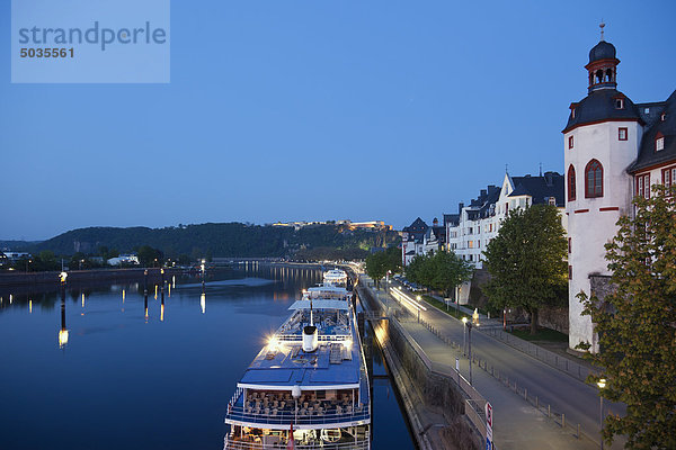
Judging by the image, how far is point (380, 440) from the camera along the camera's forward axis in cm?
3150

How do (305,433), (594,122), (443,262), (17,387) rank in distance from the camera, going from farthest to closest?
(443,262) > (17,387) > (594,122) > (305,433)

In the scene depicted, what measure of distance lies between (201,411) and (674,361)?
31970 mm

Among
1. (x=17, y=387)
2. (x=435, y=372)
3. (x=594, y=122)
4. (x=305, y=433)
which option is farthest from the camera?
(x=17, y=387)

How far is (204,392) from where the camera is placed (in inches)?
1603

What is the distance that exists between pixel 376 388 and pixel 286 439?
823 inches

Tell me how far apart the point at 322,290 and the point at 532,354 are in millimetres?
35815

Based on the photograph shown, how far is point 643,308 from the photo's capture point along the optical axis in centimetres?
1465

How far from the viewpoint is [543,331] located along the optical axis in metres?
45.7

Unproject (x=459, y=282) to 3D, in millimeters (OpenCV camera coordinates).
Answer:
(16496, 7903, 64312)

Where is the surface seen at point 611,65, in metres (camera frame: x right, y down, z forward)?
(20.54, -11.99, 35.50)

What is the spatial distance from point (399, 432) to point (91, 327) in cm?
5559

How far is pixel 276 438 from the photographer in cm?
2255

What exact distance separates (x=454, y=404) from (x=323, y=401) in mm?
7137

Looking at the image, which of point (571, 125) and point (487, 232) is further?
point (487, 232)

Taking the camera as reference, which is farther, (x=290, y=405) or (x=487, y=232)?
(x=487, y=232)

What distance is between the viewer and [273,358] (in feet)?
96.4

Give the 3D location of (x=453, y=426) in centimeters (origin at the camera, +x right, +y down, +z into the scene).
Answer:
(560, 981, 2291)

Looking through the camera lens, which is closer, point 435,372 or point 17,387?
point 435,372

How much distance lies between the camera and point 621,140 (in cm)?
3406

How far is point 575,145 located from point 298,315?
29501 millimetres

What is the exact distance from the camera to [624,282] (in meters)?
15.3

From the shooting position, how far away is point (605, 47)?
3509 centimetres
